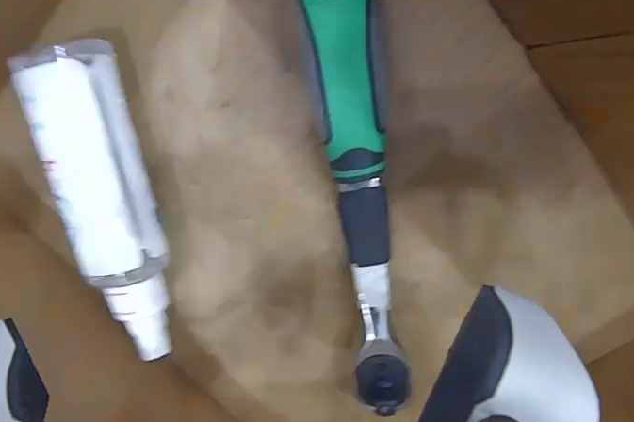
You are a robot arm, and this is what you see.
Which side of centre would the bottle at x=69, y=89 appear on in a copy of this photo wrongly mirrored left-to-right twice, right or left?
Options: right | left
left
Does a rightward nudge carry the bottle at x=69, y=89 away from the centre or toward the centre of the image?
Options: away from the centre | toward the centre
toward the centre
